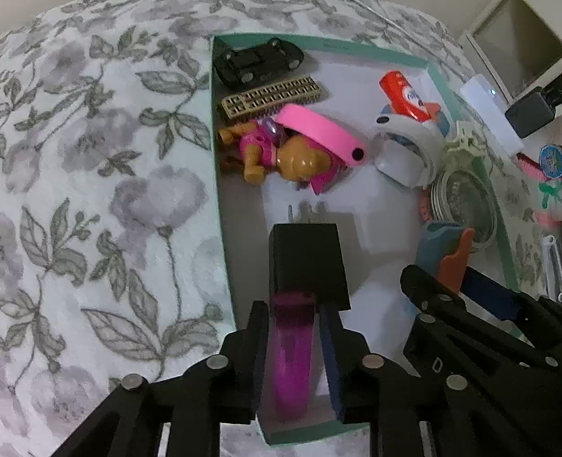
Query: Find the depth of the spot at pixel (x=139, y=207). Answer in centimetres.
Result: Roughly 16.7 centimetres from the viewpoint.
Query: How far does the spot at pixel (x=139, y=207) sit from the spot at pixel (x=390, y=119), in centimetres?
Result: My estimate is 17.8 centimetres.
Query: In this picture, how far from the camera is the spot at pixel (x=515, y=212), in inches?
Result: That's 9.3 inches.
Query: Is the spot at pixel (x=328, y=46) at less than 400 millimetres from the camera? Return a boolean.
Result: true
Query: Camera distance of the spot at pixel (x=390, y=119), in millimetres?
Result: Somewhere near 172 millimetres.
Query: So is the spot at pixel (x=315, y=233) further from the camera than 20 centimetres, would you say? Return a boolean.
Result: false
